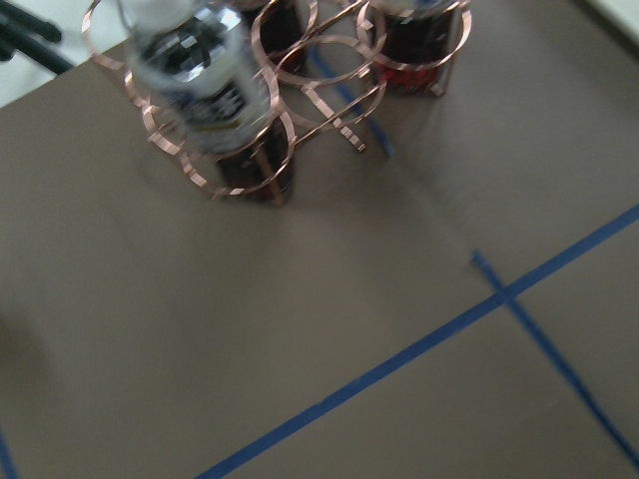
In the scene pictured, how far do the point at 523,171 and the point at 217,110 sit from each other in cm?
26.2

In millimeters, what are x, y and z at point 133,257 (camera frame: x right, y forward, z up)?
(-162, 403, -14)

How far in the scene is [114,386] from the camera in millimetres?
366

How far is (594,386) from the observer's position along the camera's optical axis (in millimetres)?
341

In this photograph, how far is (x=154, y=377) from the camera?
36.7 centimetres

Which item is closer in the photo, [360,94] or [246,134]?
[246,134]

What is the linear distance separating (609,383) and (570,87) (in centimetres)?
26.0

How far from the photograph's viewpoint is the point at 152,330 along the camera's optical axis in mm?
380

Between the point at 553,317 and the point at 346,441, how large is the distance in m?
0.18

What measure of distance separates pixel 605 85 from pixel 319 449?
402 millimetres

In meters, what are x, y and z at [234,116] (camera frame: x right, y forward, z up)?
(-0.058, 0.316, 0.086)

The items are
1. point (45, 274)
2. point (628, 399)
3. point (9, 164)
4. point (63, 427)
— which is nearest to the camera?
point (628, 399)

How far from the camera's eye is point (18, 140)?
0.45 metres

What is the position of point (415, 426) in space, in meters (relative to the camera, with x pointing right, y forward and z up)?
(0.071, 0.342, -0.136)

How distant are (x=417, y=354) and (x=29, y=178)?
15.25 inches

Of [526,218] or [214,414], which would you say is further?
[526,218]

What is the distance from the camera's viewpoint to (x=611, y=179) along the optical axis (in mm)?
390

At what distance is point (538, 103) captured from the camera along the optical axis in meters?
0.42

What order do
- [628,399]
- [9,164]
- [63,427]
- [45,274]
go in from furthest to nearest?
[9,164]
[45,274]
[63,427]
[628,399]

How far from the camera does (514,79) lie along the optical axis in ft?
1.41

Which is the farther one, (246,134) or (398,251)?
(398,251)

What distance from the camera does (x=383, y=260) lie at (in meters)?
0.38

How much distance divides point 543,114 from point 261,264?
285 mm
